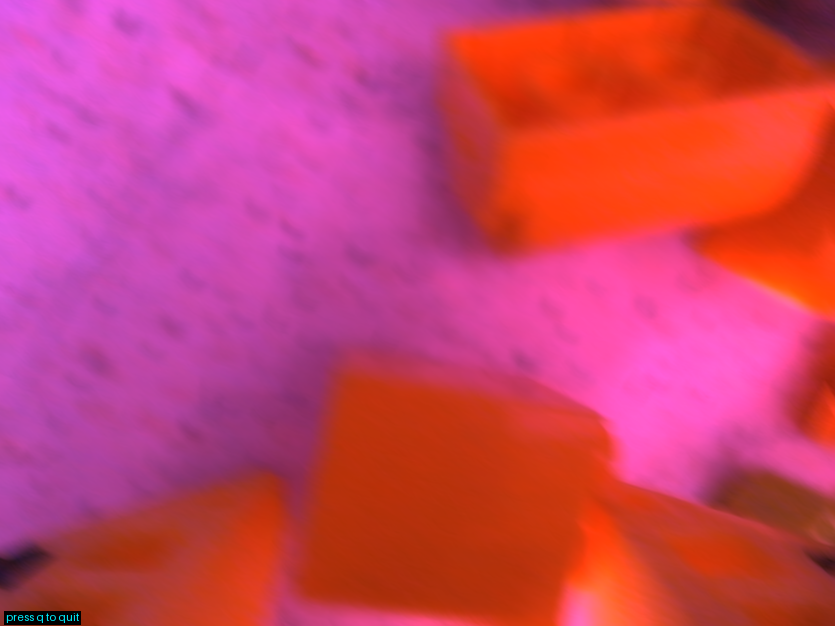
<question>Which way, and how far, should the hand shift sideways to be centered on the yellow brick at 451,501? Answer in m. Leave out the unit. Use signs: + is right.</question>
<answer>0.004</answer>
